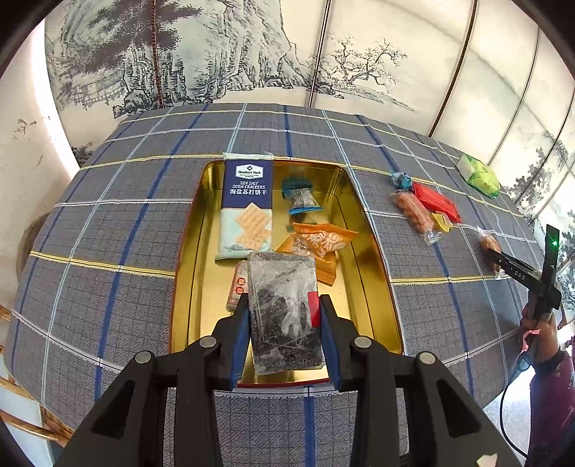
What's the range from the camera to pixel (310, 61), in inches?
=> 19.7
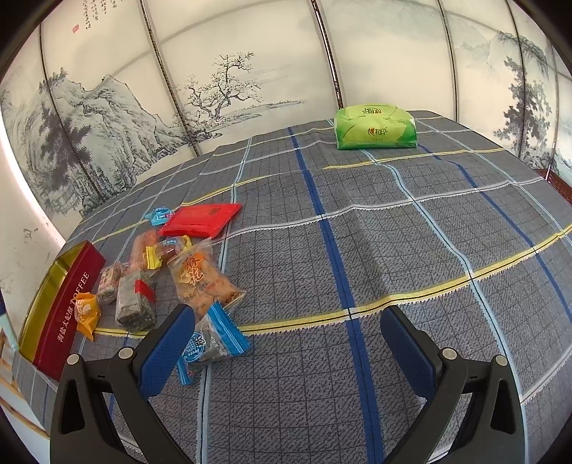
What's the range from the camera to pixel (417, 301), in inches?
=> 5.1
